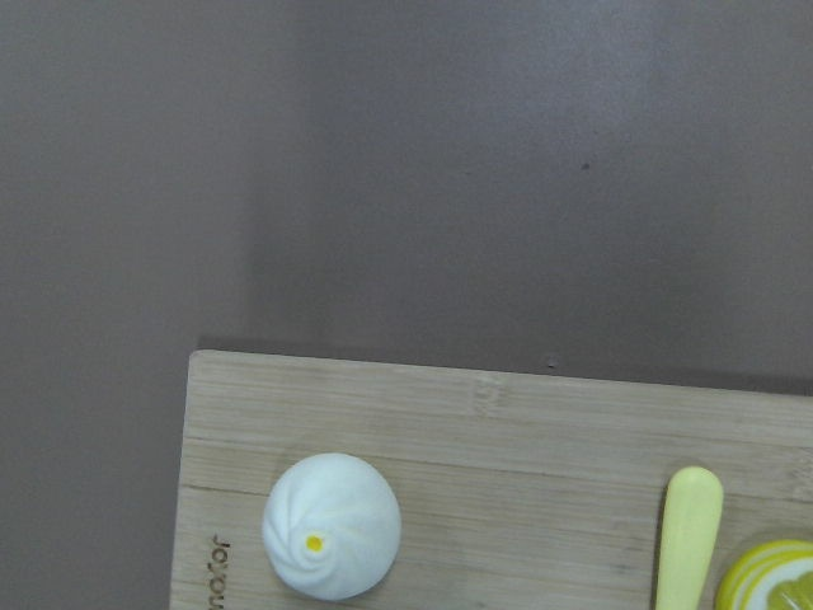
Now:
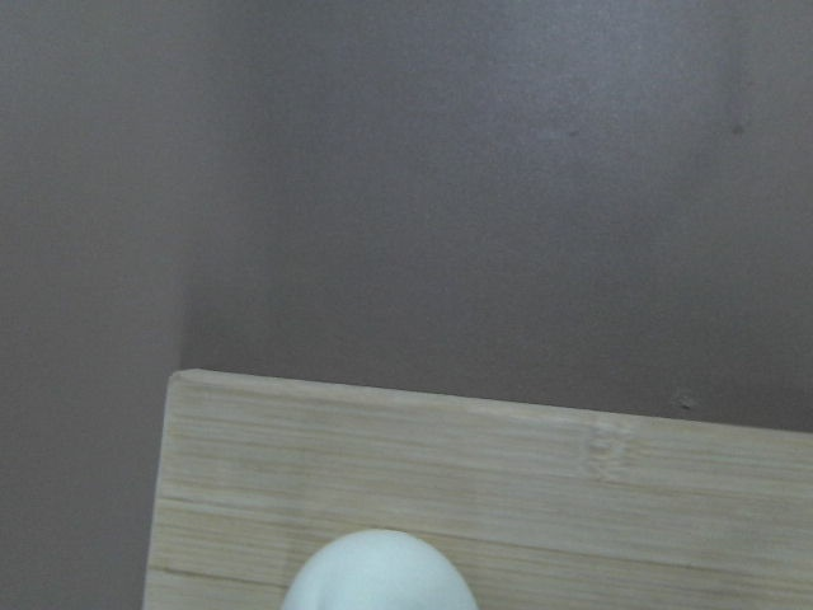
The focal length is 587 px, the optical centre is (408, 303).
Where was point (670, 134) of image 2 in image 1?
[538, 171]
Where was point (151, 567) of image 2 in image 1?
[181, 485]
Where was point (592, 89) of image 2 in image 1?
[482, 141]
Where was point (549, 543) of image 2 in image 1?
[449, 460]
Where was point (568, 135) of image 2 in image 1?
[466, 175]
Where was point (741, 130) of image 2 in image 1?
[589, 167]
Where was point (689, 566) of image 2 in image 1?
[543, 474]
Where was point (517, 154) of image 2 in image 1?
[430, 189]
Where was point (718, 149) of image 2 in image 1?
[572, 181]
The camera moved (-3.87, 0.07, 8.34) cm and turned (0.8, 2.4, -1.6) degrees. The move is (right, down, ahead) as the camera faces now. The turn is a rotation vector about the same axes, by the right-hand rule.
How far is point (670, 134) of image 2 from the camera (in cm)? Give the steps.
Same point in image 1: (538, 171)
Lens distortion: small
With the camera's turn undone = (538, 171) rotated by (-0.8, -2.4, 1.6) degrees = (516, 184)
Shift in x = 516 - 670 = -154 px
Pixels from centre = 516 - 408 = 108 px
Depth = (focal length * move right - pixels from centre * move ahead) / shift = (587 * (-3.87) - 108 * 8.34) / (-154) = (-2271.69 - 900.72) / (-154) = -3172.41 / (-154) = 20.6 cm
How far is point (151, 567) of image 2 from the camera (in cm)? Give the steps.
Same point in image 1: (181, 485)
Lens distortion: small
With the camera's turn undone = (181, 485) rotated by (-0.8, -2.4, 1.6) degrees = (146, 490)
Shift in y = 490 - 567 = -77 px
Pixels from centre = 490 - 303 = 187 px
Depth = (focal length * move down - pixels from centre * move ahead) / shift = (587 * 0.07 - 187 * 8.34) / (-77) = (41.09 - 1559.58) / (-77) = -1518.49 / (-77) = 19.7 cm
